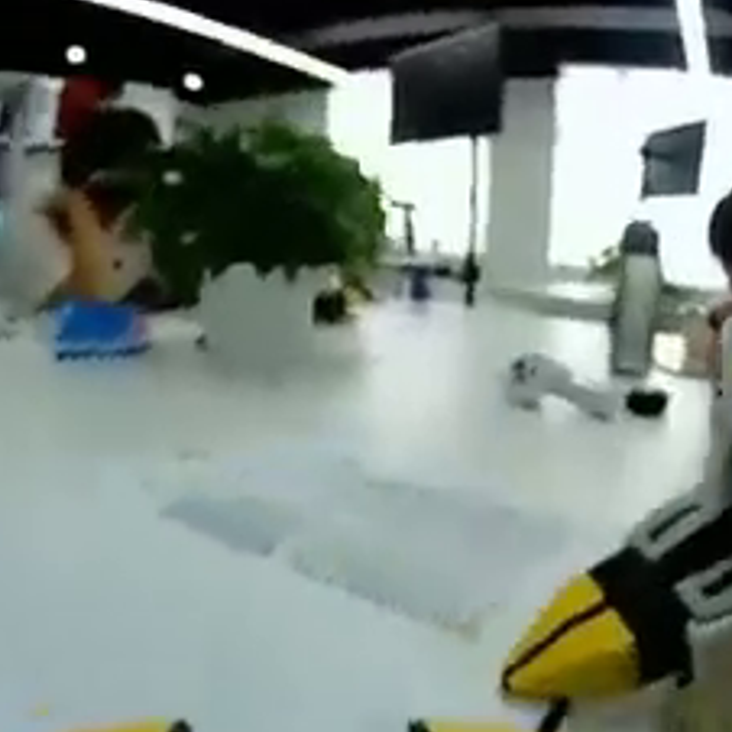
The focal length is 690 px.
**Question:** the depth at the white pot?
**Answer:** 0.836 metres

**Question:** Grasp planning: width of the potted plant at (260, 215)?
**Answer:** 0.248 metres

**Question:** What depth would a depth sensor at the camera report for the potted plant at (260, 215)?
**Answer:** 0.751 metres

